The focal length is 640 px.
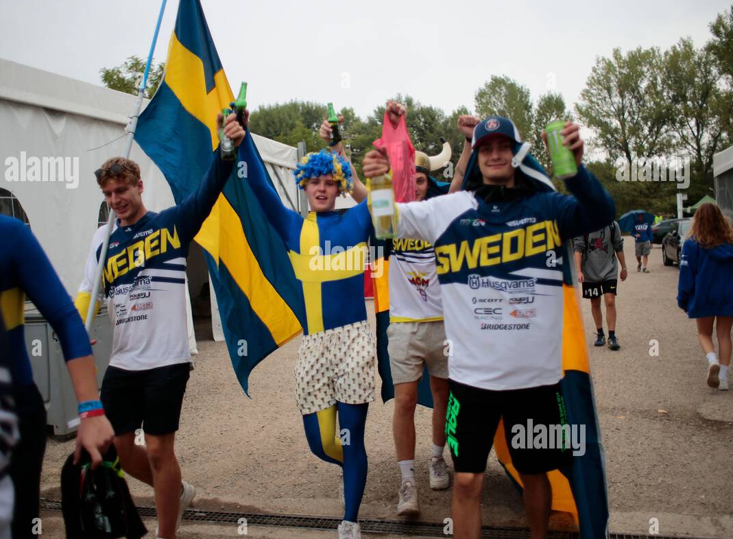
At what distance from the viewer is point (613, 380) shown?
24.5 feet

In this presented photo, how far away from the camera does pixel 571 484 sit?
10.6 ft

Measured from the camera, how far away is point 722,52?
87.8 feet

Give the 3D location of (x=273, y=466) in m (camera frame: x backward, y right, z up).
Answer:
(-5.24, -0.77, -1.63)

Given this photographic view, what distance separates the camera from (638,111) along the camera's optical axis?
2013 inches

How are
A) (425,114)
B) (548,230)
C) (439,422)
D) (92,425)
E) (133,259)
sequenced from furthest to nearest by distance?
(425,114) > (439,422) > (133,259) > (548,230) > (92,425)

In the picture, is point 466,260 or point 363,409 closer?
point 466,260

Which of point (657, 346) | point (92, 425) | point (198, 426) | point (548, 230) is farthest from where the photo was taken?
point (657, 346)

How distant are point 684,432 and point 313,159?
13.2 feet

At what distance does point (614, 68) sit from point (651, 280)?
1474 inches

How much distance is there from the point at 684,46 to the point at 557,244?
5462cm

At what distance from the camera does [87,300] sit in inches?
149

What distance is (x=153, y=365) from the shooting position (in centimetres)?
352

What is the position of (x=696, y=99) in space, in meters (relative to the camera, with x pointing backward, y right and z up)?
(-49.53, 24.81, 12.75)

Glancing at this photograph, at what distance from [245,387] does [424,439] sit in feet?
6.35

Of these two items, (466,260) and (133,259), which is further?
(133,259)

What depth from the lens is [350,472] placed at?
12.1 ft

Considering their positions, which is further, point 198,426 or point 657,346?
point 657,346

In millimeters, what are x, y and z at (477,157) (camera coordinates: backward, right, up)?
(-3242, 553, 559)

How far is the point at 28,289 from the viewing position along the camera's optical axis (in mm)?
2132

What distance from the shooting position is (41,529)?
13.4ft

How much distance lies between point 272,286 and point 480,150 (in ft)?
7.56

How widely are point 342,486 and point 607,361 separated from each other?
514cm
